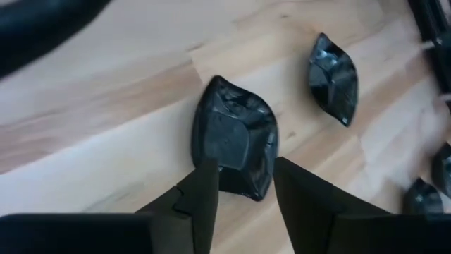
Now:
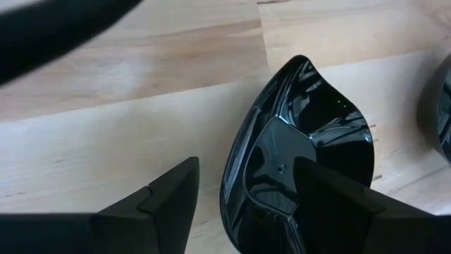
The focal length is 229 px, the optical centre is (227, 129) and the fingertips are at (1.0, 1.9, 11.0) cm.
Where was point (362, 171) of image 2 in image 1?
[273, 134]
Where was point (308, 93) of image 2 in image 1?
[225, 94]
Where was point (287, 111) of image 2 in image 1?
[220, 107]
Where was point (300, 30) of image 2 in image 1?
[217, 59]
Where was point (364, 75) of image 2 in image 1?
[264, 75]
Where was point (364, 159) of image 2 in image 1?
[273, 126]
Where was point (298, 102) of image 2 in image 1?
[224, 100]
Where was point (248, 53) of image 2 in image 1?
[189, 80]
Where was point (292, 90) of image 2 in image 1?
[218, 95]
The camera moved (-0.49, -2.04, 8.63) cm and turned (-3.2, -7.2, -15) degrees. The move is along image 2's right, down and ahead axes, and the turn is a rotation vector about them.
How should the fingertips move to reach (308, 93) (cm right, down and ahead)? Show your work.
In image 1: (225, 94)
Lens distortion: small
With the camera's turn undone = (225, 94) rotated by (3.2, 7.2, 15) degrees = (265, 85)
Shift in x = 265 - 308 = -43 px
Pixels from centre = 265 - 227 = 38 px
Depth = (focal length · move right - pixels from centre · move ahead) / shift = (229 · (-0.49) - 38 · 8.63) / (-43) = (-112.21 - 327.94) / (-43) = -440.15 / (-43) = 10.2 cm
Right of the camera = (x - centre x) · depth / focal length = (308 - 227) · 10.2 / 229 = 3.6 cm
Down from the camera = (y - centre y) · depth / focal length = (93 - 129) · 10.2 / 229 = -1.6 cm
From the fingertips = (right, down, depth) - fingertips = (3.6, -1.6, 10.2) - (1.0, 1.9, 11.0) = (2.6, -3.5, -0.8) cm
Would the fingertips close on that exact spot? no
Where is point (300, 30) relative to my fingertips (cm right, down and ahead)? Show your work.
In image 1: (217, 59)
Lens distortion: small
With the camera's turn undone = (217, 59) rotated by (3.2, 7.2, 15) degrees = (266, 48)
Shift in x = 266 - 300 = -34 px
Pixels from centre = 266 - 227 = 39 px
Depth = (focal length · move right - pixels from centre · move ahead) / shift = (229 · (-0.49) - 39 · 8.63) / (-34) = (-112.21 - 336.57) / (-34) = -448.78 / (-34) = 13.2 cm
Right of the camera = (x - centre x) · depth / focal length = (300 - 227) · 13.2 / 229 = 4.2 cm
Down from the camera = (y - centre y) · depth / focal length = (30 - 129) · 13.2 / 229 = -5.7 cm
From the fingertips = (right, down, depth) - fingertips = (4.2, -5.7, 13.2) - (1.0, 1.9, 11.0) = (3.2, -7.6, 2.2) cm
Would the fingertips close on that exact spot? no
